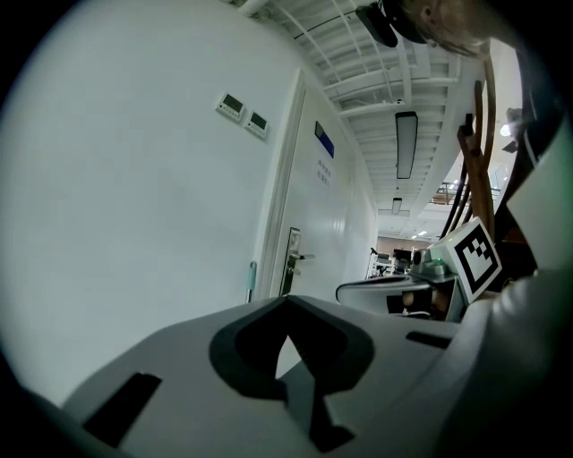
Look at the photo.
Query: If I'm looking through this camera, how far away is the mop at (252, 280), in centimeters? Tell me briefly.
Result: The distance between the lens and the mop at (252, 280) is 46.5 centimeters.
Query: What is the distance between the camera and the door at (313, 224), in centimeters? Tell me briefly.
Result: Seen from the camera, the door at (313, 224) lies at a depth of 78.7 centimeters.
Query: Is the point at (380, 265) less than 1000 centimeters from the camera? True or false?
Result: true
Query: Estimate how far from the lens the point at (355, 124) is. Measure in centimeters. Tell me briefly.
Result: The point at (355, 124) sits 137.4 centimeters from the camera.
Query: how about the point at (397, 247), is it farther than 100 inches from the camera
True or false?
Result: true
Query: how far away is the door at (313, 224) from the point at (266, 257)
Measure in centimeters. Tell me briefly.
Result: The 3D distance between the point at (266, 257) and the door at (313, 224) comes to 39.2 centimeters.
